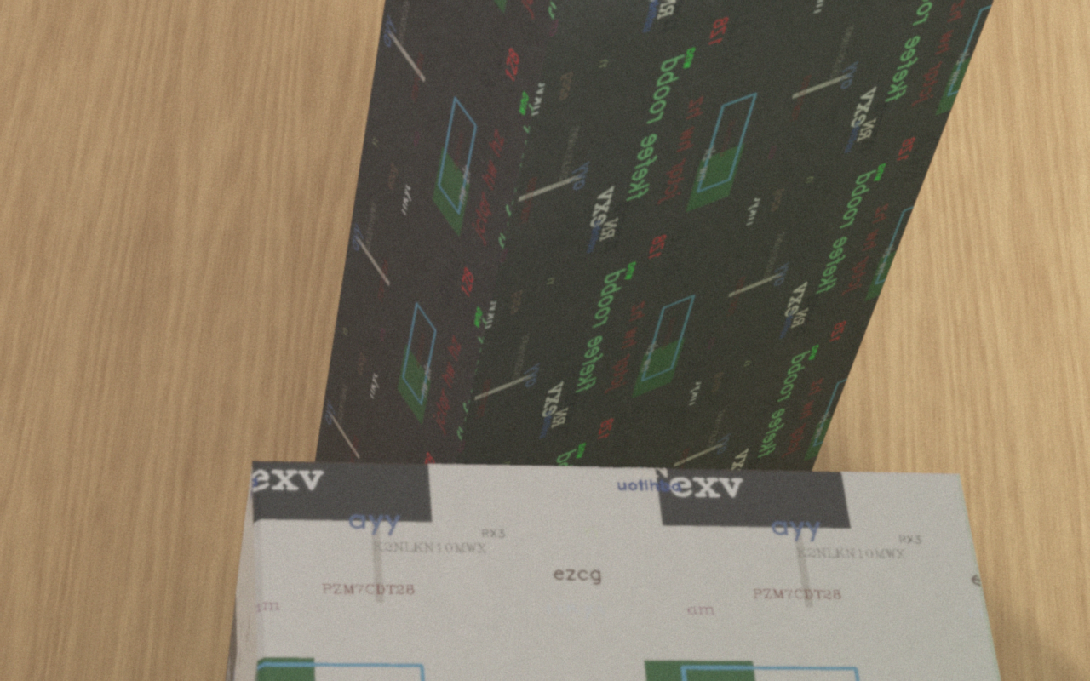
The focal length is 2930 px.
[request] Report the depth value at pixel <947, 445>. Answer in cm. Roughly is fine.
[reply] 59 cm or so.
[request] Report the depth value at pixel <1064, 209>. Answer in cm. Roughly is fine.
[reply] 64 cm or so.
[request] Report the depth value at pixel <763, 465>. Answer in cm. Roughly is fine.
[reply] 55 cm or so.
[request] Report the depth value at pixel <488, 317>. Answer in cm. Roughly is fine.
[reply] 45 cm or so.
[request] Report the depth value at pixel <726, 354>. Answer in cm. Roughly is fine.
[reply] 51 cm or so.
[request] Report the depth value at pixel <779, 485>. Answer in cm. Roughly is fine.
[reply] 37 cm or so.
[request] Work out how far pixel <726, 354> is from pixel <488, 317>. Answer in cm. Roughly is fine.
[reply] Approximately 7 cm.
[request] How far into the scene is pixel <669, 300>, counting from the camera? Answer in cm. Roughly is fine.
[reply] Its depth is about 48 cm.
